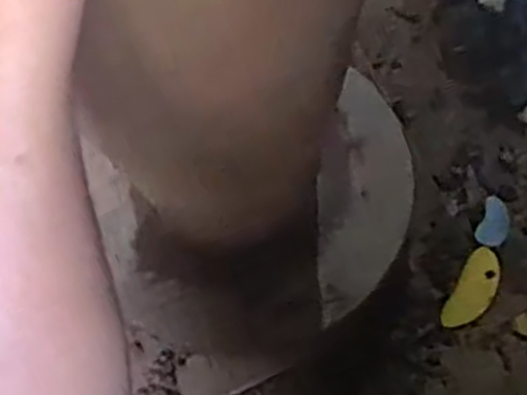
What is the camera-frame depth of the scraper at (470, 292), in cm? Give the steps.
Edge pixels: (490, 248), (448, 328)
Actual span across the line of sight ~ 11.1 cm
Apparent span = sqrt((490 - 448)**2 + (328 - 248)**2) = 90 px
Focal length ~ 800 px
Distance from the camera = focal length * actual span / apparent span = 800 * 11.1 / 90 = 98.7 cm
